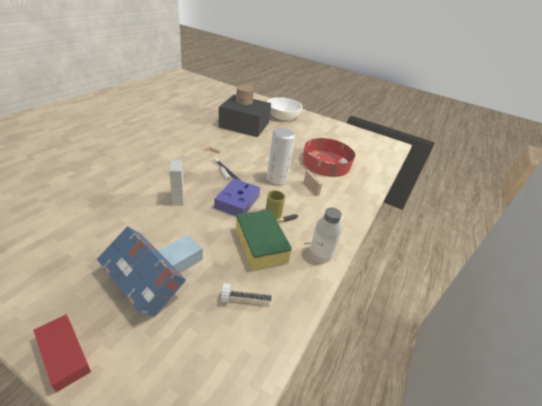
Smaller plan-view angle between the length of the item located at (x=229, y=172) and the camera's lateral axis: 52°
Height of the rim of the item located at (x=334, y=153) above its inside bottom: 4.1 cm
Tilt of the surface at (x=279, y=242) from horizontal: 0°
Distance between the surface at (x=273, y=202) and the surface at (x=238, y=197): 8.4 cm
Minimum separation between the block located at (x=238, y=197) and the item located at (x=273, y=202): 3.4 cm
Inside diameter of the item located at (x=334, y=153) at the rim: 14.1 cm
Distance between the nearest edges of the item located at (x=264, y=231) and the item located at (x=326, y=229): 4.7 cm
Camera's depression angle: 38°
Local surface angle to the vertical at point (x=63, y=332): 90°
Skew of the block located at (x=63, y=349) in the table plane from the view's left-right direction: 49°
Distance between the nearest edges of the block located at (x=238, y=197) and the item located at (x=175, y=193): 6.6 cm
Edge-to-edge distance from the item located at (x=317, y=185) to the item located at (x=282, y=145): 4.3 cm
